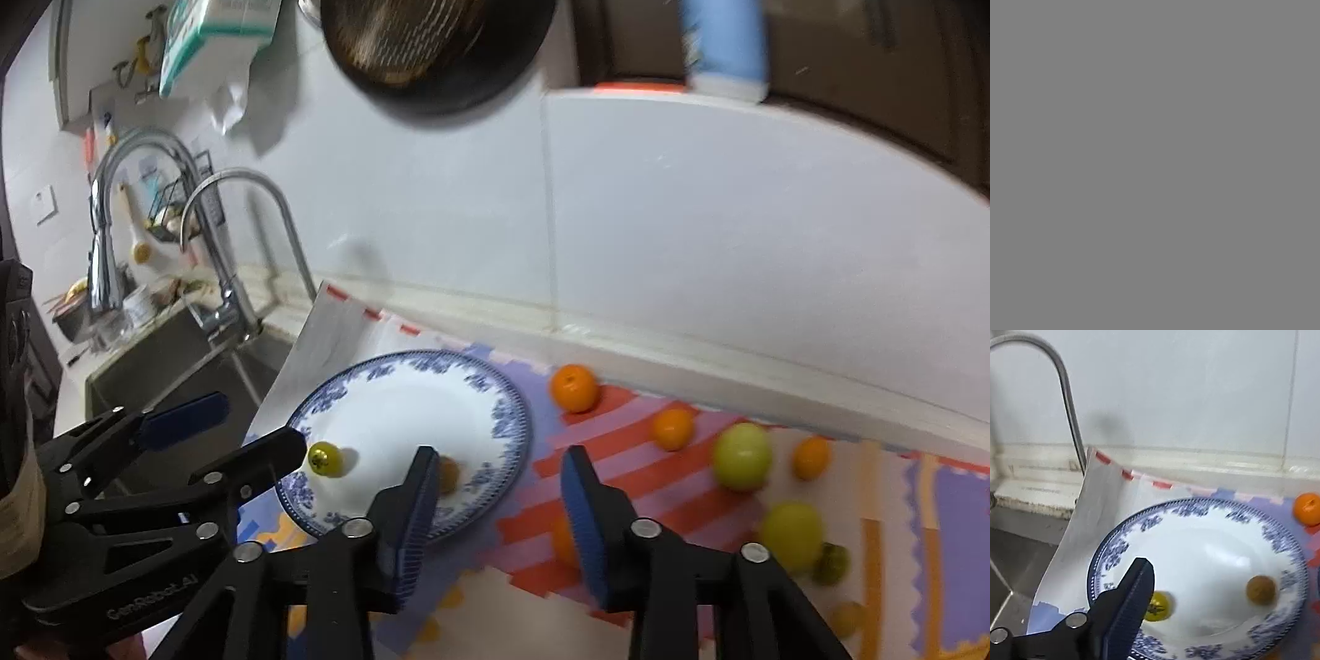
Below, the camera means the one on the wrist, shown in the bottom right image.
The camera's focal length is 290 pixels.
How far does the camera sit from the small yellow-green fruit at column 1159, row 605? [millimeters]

Approximately 245 mm

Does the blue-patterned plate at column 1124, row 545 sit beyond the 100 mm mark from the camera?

Yes

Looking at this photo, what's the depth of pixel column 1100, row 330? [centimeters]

Approximately 32.0 cm

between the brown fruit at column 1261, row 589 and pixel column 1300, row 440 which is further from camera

Pixel column 1300, row 440

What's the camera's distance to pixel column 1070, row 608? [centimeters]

Approximately 29.7 cm

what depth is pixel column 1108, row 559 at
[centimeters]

Approximately 31.2 cm

